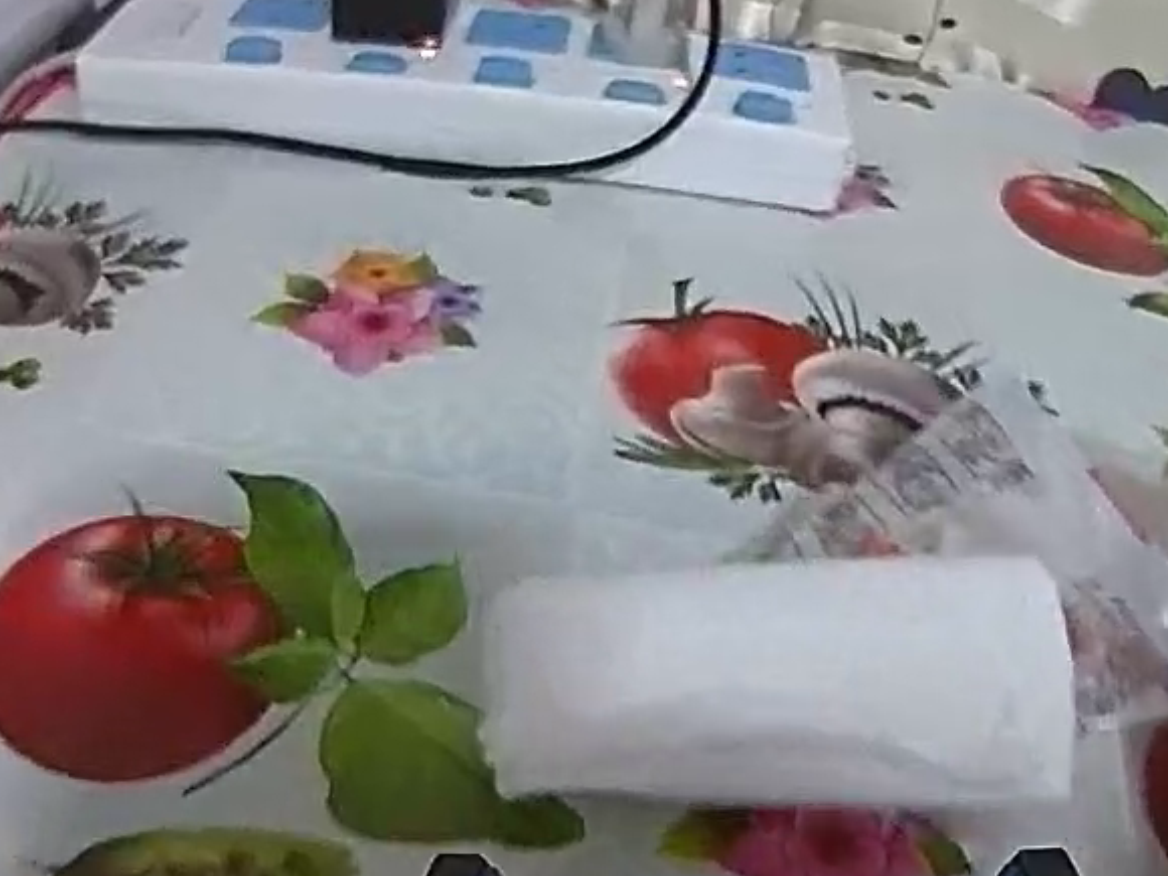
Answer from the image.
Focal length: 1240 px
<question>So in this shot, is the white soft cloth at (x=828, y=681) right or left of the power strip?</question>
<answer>right</answer>
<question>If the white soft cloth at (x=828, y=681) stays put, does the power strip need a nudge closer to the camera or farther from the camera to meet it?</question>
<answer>closer</answer>
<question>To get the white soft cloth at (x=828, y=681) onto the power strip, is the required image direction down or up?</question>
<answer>up</answer>
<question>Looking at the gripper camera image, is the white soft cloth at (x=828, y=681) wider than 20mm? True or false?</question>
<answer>true</answer>
